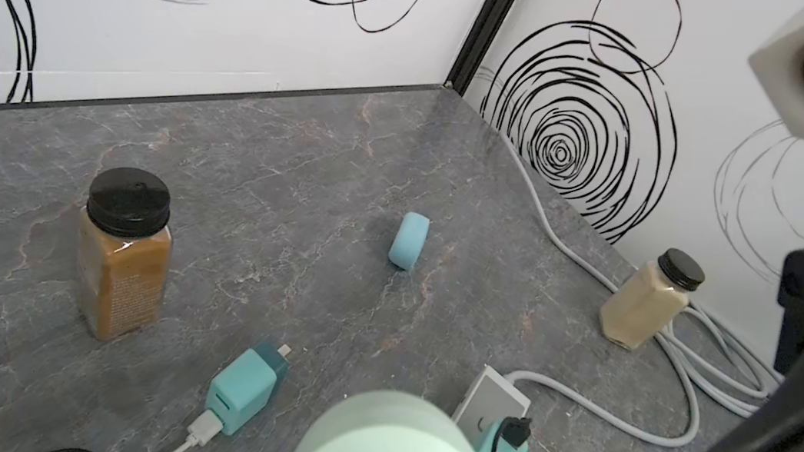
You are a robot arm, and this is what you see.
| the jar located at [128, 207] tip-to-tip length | 10.7 cm. |
